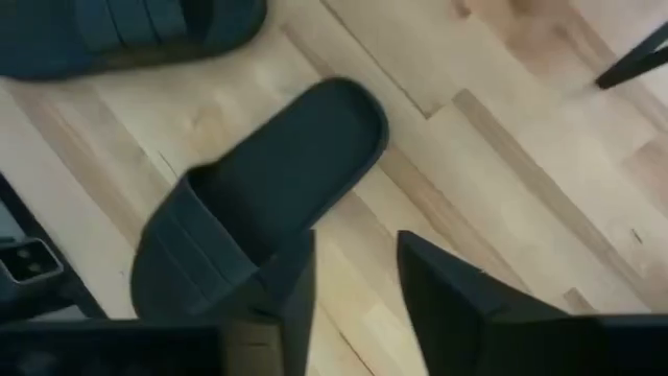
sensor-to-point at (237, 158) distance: 11.2 inches
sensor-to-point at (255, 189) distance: 11.1 inches
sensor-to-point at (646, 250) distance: 10.6 inches
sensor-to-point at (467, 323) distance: 2.6 inches
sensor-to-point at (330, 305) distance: 11.9 inches
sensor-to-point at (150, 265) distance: 10.3 inches
